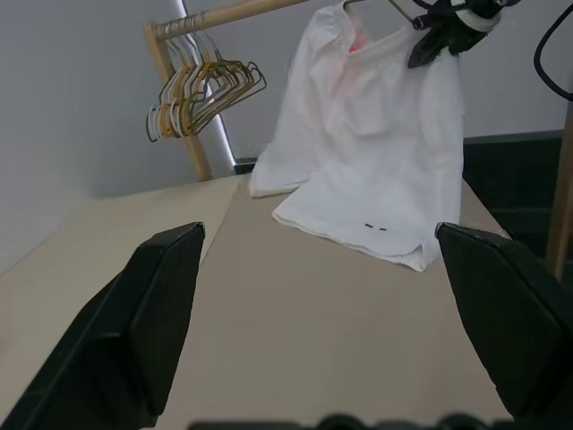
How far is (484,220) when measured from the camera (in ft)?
1.406

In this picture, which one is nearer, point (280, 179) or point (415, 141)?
point (415, 141)

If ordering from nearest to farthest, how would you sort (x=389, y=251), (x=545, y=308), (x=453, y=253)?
(x=545, y=308) → (x=453, y=253) → (x=389, y=251)

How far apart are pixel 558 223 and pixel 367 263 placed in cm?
57.4

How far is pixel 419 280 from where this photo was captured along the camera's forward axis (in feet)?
1.187

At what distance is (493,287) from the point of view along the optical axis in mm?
76

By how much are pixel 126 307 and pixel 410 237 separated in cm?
40.2

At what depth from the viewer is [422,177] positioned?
0.454m

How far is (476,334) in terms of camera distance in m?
0.084

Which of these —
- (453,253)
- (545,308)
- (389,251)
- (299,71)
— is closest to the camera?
(545,308)

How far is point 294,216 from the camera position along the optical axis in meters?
0.536

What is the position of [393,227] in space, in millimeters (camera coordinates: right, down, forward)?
(136, 14, 449)

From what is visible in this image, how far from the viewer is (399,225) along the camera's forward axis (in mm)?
449

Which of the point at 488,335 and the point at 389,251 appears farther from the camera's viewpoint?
the point at 389,251

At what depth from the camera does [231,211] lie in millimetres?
611

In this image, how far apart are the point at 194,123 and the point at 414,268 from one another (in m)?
0.464

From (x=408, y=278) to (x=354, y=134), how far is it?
272 millimetres

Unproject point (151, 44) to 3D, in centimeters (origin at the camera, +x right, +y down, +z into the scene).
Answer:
(-26.8, -34.4, 69.6)

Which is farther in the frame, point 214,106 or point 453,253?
point 214,106

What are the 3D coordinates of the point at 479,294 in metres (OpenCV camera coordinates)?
(0.045, 0.018, 0.082)

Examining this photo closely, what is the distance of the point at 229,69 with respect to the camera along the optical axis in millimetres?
771

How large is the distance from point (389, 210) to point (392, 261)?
0.102 meters

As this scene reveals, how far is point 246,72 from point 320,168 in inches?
13.71
